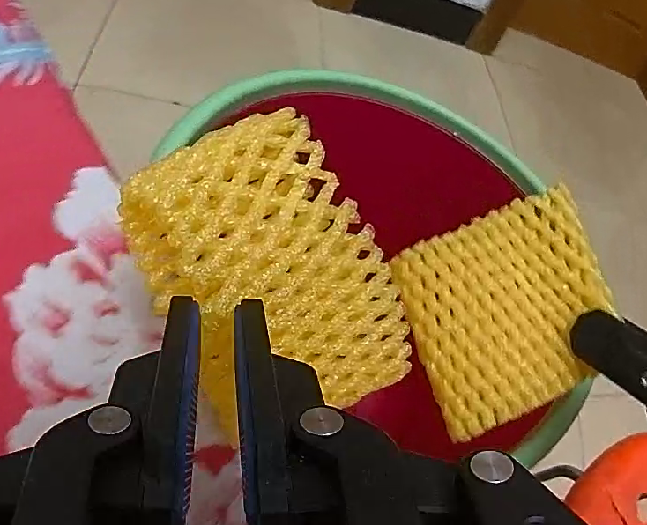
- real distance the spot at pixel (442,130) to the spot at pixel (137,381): 0.283 m.
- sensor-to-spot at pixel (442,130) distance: 0.333 m.
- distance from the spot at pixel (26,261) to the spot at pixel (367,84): 0.223 m.
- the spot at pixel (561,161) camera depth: 1.288 m.
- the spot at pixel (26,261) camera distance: 0.174 m.
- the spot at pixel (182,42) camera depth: 1.071 m.
